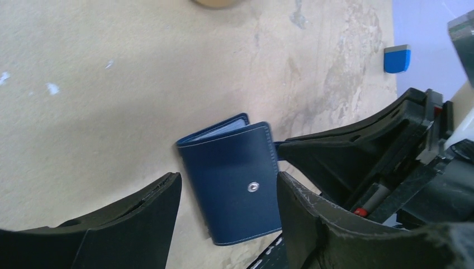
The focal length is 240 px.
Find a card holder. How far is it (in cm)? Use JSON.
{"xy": [227, 152], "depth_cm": 19.2}
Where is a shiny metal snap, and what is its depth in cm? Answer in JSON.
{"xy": [252, 188], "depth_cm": 20.0}
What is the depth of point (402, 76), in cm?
56.1
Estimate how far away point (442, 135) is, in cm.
14.0
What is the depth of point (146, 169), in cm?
18.7
